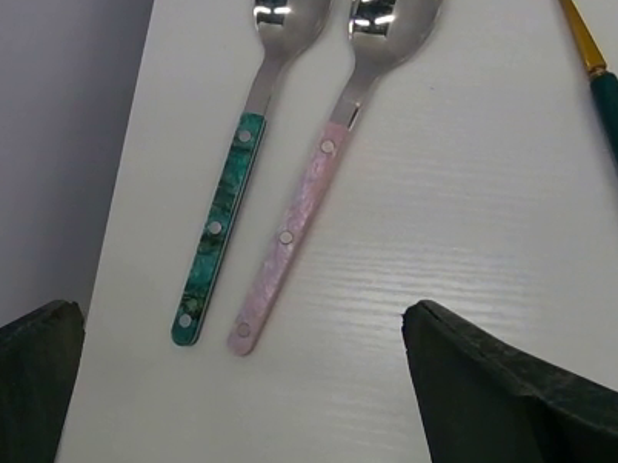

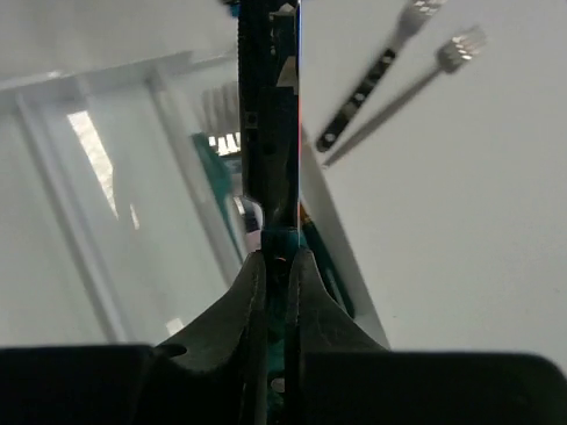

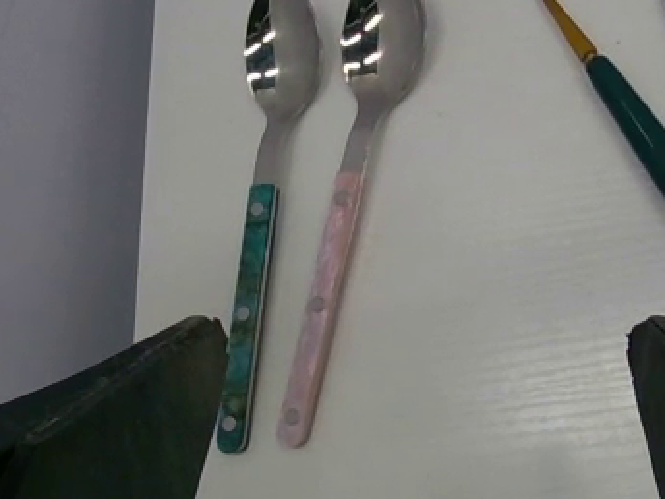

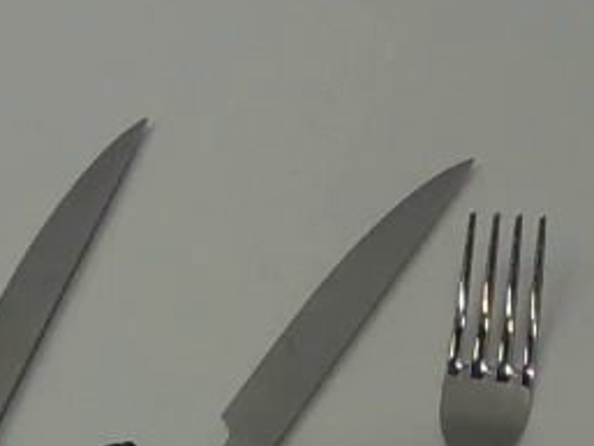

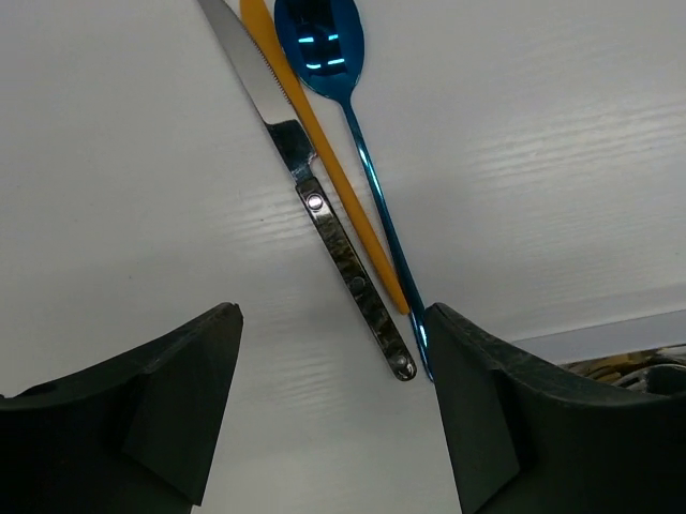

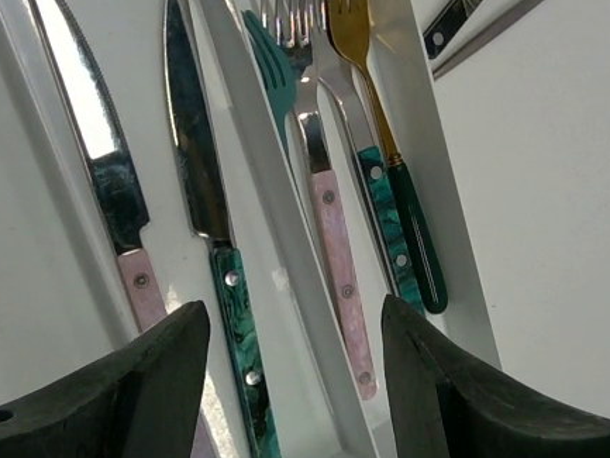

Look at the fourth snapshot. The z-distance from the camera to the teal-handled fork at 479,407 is 23.7 centimeters.
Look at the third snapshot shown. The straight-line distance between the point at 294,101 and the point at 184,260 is 9.0 centimeters.
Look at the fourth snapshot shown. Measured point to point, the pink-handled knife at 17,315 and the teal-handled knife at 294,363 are 8.8 centimeters apart.
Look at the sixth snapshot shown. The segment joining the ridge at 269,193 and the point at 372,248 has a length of 6.2 centimeters.
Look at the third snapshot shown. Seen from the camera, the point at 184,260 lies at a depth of 36.7 centimeters.
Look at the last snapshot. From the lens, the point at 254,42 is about 24.0 centimeters away.
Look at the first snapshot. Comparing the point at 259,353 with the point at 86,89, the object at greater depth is the point at 86,89.
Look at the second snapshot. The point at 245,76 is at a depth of 11.1 centimeters.
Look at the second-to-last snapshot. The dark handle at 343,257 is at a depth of 21.6 centimeters.
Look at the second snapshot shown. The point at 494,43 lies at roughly 45.8 centimeters from the camera.
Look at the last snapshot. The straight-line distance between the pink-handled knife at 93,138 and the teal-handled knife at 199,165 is 4.3 centimeters.
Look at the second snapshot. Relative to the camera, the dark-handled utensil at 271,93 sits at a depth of 11.2 centimeters.
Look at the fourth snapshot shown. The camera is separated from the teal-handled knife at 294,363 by 25.6 centimeters.
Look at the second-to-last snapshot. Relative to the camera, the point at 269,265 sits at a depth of 22.5 centimeters.
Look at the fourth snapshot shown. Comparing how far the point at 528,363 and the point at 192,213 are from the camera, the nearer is the point at 528,363.
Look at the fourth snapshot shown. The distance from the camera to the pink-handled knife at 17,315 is 28.6 centimeters.
